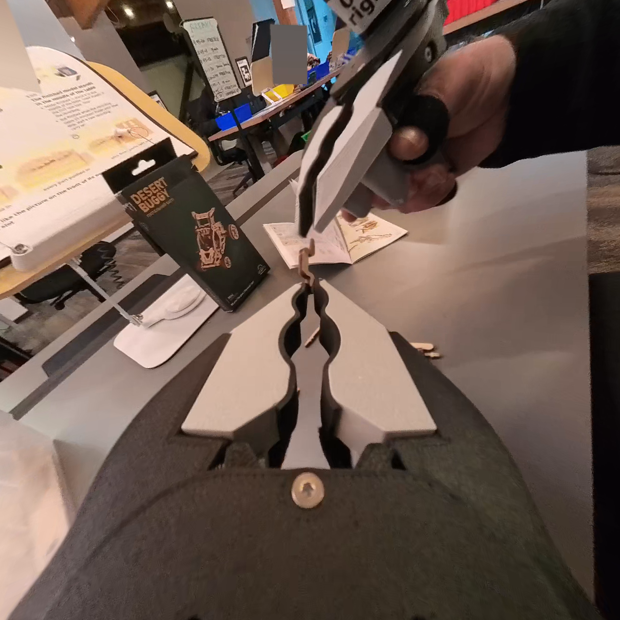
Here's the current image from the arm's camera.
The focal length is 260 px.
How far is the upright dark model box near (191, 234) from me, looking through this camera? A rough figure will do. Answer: Around 32 cm
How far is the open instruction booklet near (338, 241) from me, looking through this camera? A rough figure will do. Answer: Around 36 cm
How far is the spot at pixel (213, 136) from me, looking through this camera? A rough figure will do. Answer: Around 243 cm
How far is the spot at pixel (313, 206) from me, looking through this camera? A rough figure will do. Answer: Around 14 cm
